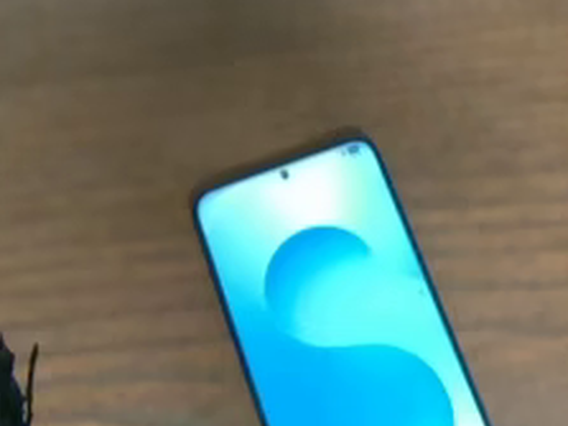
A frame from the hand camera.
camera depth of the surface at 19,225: 13.1 in
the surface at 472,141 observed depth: 13.1 in
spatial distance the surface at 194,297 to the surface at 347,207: 2.6 in
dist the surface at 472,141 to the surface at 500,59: 1.6 in
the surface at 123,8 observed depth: 13.8 in
